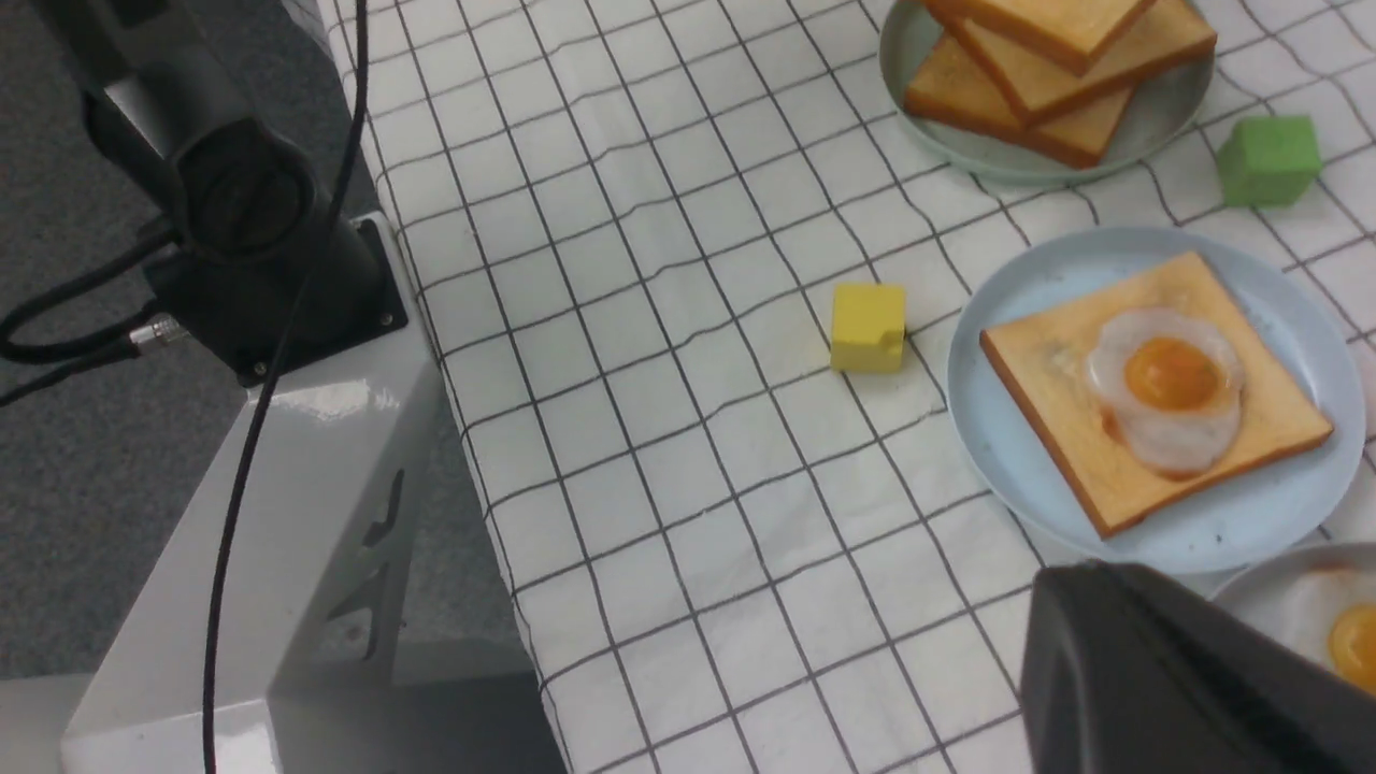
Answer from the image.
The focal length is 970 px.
Q: If the grey plate seen at (1167, 100) must end up exactly halfway across the photo, which way does it travel, left or right?
A. right
B. left
A: B
Q: Is the pixel column number of the light blue plate seen at (1230, 525) lower than that of the image's centre column?
A. yes
B. no
A: B
Q: After a 180-degree roll of the camera about its lens axis, is the green block seen at (1269, 157) pictured to the left or right of the yellow block seen at (866, 304)?
A. left
B. right
A: A
Q: In image coordinates where y increases downward, which object has the bigger y value: the green block seen at (1269, 157) or the yellow block seen at (866, 304)?
A. the yellow block
B. the green block
A: A
Q: If the green block seen at (1269, 157) is handed over to where the yellow block seen at (866, 304) sits, which way does it travel in the image, left or right?
A. right
B. left
A: B
